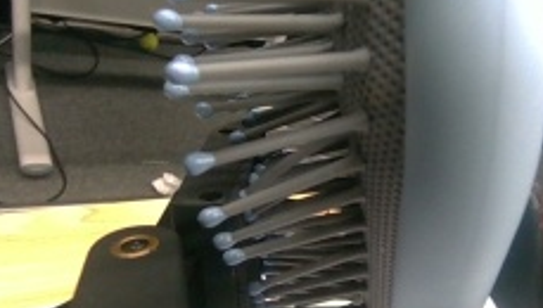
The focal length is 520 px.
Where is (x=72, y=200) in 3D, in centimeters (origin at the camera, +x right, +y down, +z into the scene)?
(-47.5, 11.5, 131.0)

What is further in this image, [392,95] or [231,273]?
[231,273]

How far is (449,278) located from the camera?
0.069 meters

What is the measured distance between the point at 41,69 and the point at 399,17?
181.1 centimetres

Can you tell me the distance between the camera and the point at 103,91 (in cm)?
171.5

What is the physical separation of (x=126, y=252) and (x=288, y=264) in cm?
2.7

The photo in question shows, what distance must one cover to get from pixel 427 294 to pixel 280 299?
3.0cm

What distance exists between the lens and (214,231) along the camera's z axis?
8.6cm

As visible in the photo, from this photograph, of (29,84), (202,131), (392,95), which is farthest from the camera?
(202,131)

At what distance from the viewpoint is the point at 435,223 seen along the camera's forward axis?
2.56 inches

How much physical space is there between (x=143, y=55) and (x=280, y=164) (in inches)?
77.08

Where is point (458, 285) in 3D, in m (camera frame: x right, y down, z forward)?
(0.027, 0.019, 0.069)

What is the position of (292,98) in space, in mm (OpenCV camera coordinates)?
(4, -9, 81)

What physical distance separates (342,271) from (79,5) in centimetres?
159.2

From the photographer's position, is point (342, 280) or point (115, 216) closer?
point (342, 280)

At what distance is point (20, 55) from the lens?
1508 millimetres

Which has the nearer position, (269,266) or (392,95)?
(392,95)

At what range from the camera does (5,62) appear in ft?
5.488

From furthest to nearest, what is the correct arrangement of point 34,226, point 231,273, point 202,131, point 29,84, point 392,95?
1. point 202,131
2. point 29,84
3. point 34,226
4. point 231,273
5. point 392,95

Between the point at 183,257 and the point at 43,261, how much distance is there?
0.306 m

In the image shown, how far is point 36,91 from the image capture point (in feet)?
5.294

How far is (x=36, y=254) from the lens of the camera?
358 mm

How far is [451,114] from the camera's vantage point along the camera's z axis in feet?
0.190
